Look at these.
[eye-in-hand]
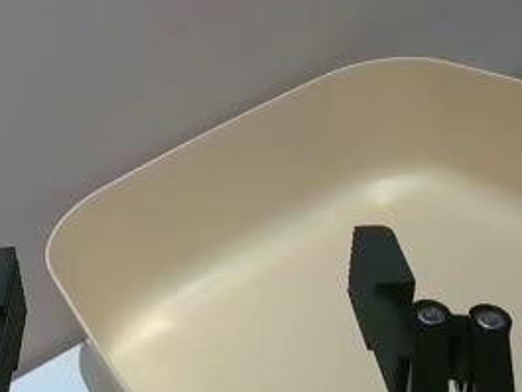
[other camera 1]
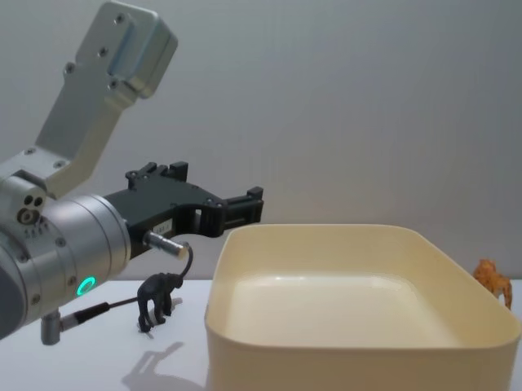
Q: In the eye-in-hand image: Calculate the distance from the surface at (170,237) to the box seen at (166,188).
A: around 2.8 centimeters
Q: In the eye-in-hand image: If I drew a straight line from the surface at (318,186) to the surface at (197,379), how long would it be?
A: around 14.4 centimeters
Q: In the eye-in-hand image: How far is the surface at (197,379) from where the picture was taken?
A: around 36.9 centimeters
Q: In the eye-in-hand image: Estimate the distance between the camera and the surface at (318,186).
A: around 46.3 centimeters
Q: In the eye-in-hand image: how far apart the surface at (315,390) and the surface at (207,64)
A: around 17.4 centimeters
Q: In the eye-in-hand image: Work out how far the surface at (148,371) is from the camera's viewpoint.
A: around 37.5 centimeters
